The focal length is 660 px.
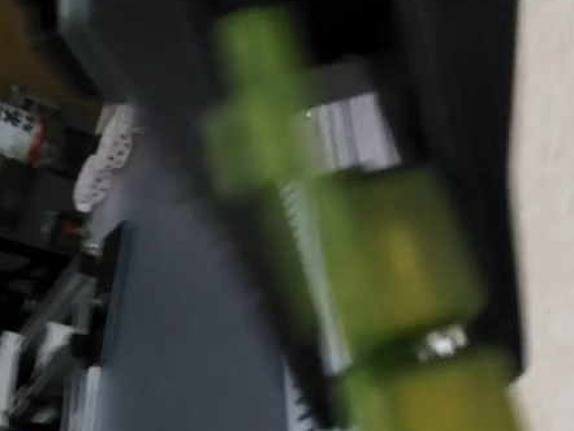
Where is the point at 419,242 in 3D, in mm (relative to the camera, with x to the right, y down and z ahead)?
(19, 4, 94)

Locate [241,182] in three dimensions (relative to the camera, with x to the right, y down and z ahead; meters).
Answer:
(-0.007, -0.005, 0.097)

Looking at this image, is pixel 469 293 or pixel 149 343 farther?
pixel 149 343

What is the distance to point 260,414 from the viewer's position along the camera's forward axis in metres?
0.418

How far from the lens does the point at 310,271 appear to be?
98 millimetres

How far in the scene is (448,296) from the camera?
9.2 cm

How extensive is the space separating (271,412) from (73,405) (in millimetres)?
415

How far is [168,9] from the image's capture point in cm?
9.6

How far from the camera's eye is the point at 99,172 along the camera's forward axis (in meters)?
0.851

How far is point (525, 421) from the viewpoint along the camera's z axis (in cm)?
25.8

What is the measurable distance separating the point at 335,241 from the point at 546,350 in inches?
7.95

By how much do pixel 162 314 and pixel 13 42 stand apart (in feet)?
3.701

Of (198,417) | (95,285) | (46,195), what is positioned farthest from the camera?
(46,195)

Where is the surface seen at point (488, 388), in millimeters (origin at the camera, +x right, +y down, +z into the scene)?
(28, 24, 88)

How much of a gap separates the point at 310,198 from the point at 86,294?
74.1cm

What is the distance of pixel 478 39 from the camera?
9.6 centimetres

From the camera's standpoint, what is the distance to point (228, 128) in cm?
9.7

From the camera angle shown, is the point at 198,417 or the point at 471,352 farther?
the point at 198,417

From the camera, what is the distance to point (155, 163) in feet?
2.445

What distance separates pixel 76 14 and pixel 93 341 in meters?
0.682

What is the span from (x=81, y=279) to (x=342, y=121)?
0.479 meters

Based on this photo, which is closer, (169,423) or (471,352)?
(471,352)

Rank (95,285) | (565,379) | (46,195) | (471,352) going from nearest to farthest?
(471,352) → (565,379) → (95,285) → (46,195)
